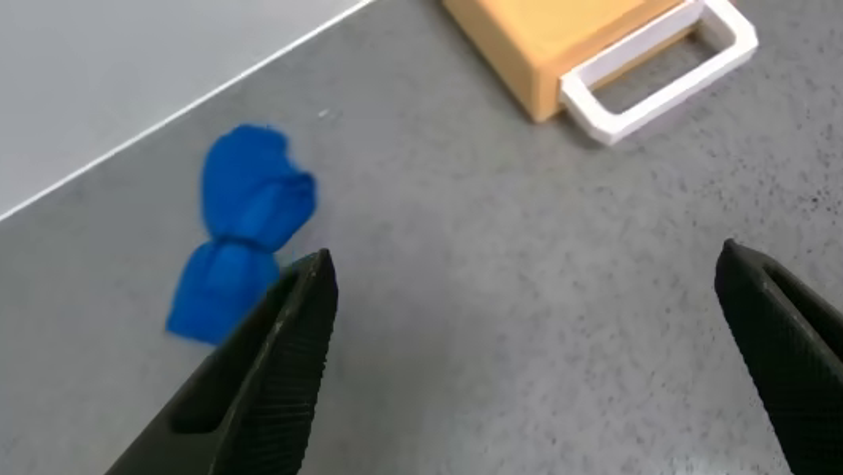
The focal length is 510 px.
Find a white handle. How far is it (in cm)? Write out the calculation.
Pixel: (726, 30)
Endpoints: (636, 30), (680, 102)
Size in the image = √((680 − 636)² + (102 − 30)²) = 84 px
Actual size ≈ 6.3 cm
Distance from the camera = focal length × actual size ÷ size in the image = 510 × 6.3 ÷ 84 = 38.2 cm
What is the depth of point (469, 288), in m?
0.393
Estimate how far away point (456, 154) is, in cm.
42.6
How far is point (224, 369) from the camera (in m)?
0.083
